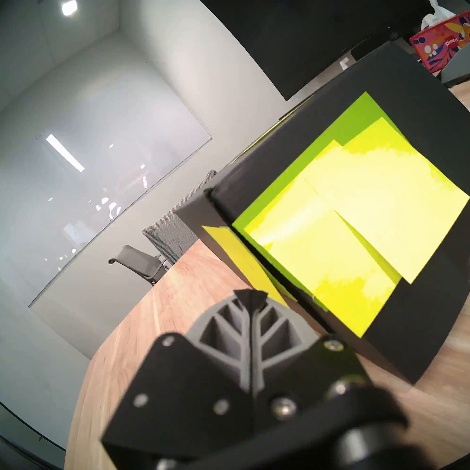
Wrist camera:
| the yellow-green sticky note at <397, 199> width | 7 cm |
| depth reading for the yellow-green sticky note at <397, 199> | 12 cm |
| sensor-to-box at <414, 322> distance | 11 cm |
| 3D dist the yellow-green sticky note at <397, 199> to the box at <414, 322> | 7 cm |
